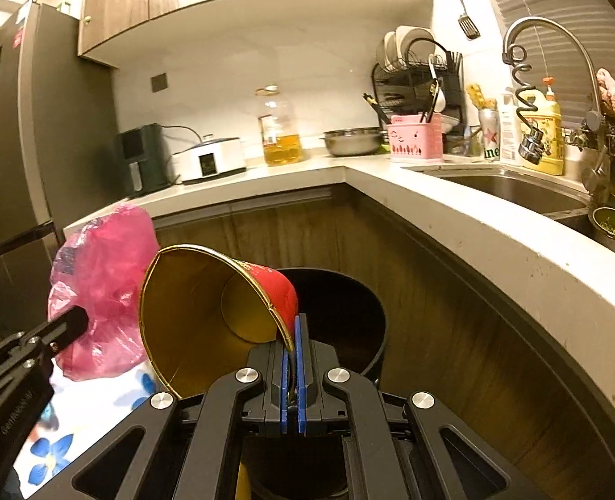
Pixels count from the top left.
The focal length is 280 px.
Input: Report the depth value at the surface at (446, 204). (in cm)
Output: 25.9 centimetres
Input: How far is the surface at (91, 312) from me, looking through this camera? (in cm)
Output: 12.7 centimetres
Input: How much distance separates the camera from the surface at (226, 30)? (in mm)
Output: 957 millimetres
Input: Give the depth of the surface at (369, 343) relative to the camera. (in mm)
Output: 293 millimetres
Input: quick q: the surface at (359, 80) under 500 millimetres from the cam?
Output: no
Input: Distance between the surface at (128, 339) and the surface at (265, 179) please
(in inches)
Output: 24.8 inches
